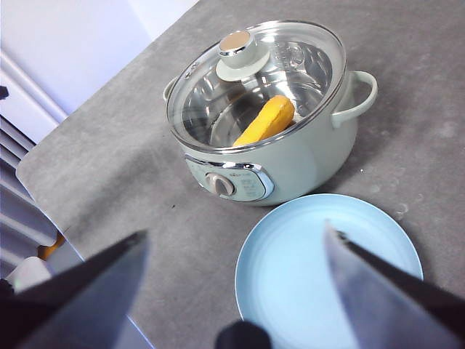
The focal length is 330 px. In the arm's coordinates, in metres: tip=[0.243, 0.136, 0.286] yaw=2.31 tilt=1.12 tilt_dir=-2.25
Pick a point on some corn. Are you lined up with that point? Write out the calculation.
Corn: at (275, 116)
Spot straight below the gripper: below the picture
Offset right in the picture ~ -0.003 m
Offset up in the picture ~ 0.291 m
Picture right, in the arm's axes = (cos(yaw), sin(yaw)) = (cos(2.31), sin(2.31)) = (-0.674, 0.739)
Picture up, in the arm's axes = (-sin(yaw), cos(yaw)) = (-0.739, -0.674)
Move = offset right * picture right + offset up * picture up = -0.003 * (-0.674, 0.739) + 0.291 * (-0.739, -0.674) = (-0.213, -0.198) m
Target = tip + move = (0.243, 0.136) + (-0.213, -0.198) = (0.030, -0.062) m
Length of the move = sqrt((-0.213)**2 + (-0.198)**2) = 0.291 m
Lined up (within 0.02 m)? 0.291 >= 0.02, so no
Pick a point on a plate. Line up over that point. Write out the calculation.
Plate: at (286, 294)
Spot straight below the gripper: below the picture
Offset right in the picture ~ -0.024 m
Offset up in the picture ~ 0.087 m
Picture right, in the arm's axes = (cos(yaw), sin(yaw)) = (cos(2.31), sin(2.31)) = (-0.674, 0.739)
Picture up, in the arm's axes = (-sin(yaw), cos(yaw)) = (-0.739, -0.674)
Move = offset right * picture right + offset up * picture up = -0.024 * (-0.674, 0.739) + 0.087 * (-0.739, -0.674) = (-0.048, -0.076) m
Target = tip + move = (0.243, 0.136) + (-0.048, -0.076) = (0.195, 0.060) m
Length of the move = sqrt((-0.048)**2 + (-0.076)**2) = 0.090 m
Lined up to begin with (within 0.02 m)? 0.090 >= 0.02, so no
